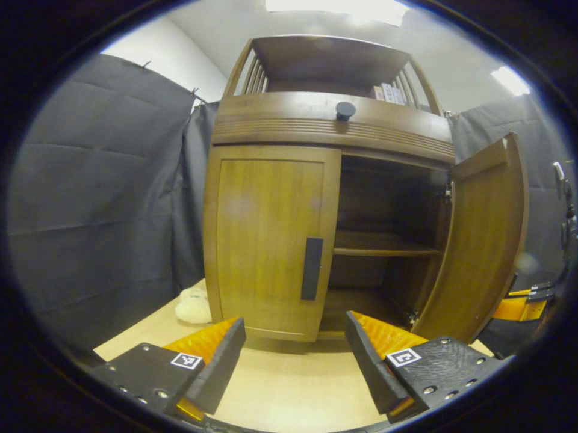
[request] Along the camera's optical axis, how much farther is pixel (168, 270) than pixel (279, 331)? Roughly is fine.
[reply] about 663 millimeters
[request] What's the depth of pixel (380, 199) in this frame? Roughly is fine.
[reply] about 692 millimeters
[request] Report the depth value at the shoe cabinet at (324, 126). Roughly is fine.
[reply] about 349 millimeters
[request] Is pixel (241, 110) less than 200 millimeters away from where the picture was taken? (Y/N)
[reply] N
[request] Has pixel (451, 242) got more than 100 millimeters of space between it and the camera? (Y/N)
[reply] Y
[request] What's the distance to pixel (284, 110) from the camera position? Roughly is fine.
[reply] about 352 millimeters
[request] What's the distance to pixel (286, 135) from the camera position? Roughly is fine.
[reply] about 357 millimeters
